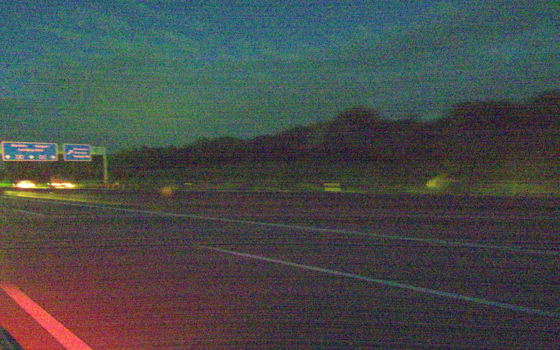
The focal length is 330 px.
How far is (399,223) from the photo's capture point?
9621 mm

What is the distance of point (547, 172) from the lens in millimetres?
25011

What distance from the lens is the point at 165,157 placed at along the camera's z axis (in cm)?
7493

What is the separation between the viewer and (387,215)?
9964mm

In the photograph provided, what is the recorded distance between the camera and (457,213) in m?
8.87

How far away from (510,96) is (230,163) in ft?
137

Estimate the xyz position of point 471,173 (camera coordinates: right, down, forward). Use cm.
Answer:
(1614, -15, 2831)

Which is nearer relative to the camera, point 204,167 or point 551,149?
point 551,149

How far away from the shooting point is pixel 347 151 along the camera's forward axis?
3919cm

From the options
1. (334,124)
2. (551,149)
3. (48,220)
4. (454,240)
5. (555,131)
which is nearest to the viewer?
(454,240)

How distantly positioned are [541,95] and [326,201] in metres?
27.3

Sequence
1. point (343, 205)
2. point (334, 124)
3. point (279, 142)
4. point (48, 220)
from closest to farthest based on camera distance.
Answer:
point (343, 205) < point (48, 220) < point (334, 124) < point (279, 142)

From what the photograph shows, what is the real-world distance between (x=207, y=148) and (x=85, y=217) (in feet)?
166

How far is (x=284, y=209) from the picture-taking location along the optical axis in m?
12.5

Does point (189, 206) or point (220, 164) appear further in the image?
point (220, 164)

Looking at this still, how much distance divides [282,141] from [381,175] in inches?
788

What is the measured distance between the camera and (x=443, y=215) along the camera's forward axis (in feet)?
29.7

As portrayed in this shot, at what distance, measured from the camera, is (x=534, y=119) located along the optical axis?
1096 inches

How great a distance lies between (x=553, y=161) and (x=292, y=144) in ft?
98.0

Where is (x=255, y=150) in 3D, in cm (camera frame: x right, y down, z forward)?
(-449, -428, 5804)

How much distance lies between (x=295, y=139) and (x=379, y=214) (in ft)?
124

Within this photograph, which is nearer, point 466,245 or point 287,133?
point 466,245

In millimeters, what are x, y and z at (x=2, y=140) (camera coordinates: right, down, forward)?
(-52925, -6481, 59829)
